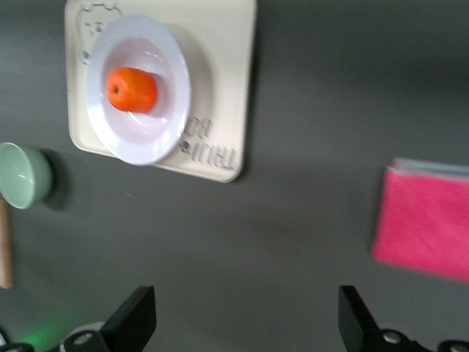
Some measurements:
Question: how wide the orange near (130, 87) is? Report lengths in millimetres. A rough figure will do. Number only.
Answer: 71

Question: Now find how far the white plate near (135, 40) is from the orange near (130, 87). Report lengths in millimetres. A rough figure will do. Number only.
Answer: 109

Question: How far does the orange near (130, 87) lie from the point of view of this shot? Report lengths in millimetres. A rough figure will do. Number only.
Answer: 447

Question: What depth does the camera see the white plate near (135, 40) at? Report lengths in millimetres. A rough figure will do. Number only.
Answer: 502

